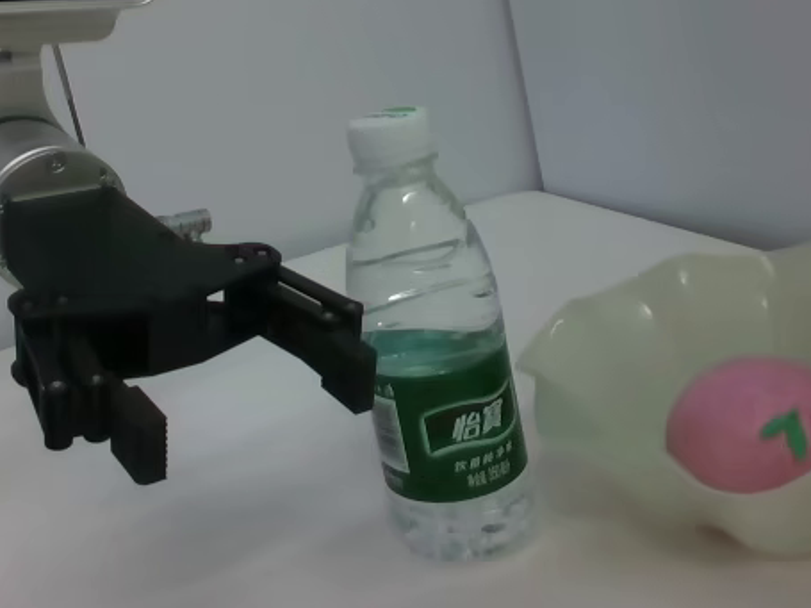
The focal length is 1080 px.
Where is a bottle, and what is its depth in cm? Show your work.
Location: (444, 414)
Opposite edges: (388, 109), (473, 557)
Size in the image = √((473 − 388)² + (557 − 109)²) = 456 px
Physical size ≈ 17.8 cm
Depth = focal length × physical size / size in the image = 1080 × 17.8 / 456 = 42.2 cm
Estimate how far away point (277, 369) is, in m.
0.67
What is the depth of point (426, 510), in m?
0.42
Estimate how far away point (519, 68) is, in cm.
92.3
